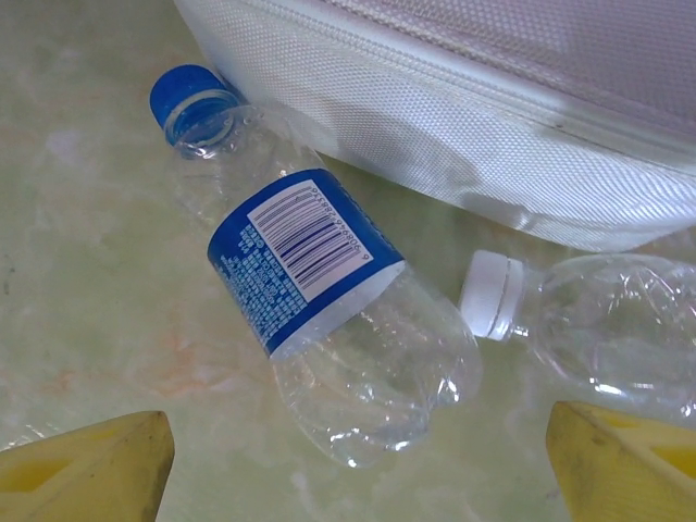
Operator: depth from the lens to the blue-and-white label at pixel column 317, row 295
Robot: 0.122 meters.
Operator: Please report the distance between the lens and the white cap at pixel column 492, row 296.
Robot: 0.148 meters.
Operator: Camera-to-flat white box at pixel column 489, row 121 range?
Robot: 0.115 meters.
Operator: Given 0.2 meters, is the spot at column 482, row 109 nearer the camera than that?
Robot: Yes.
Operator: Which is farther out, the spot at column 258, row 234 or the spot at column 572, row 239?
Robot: The spot at column 572, row 239.
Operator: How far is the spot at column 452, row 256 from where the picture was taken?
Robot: 0.182 meters.
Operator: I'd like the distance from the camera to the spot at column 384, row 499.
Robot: 0.165 meters.
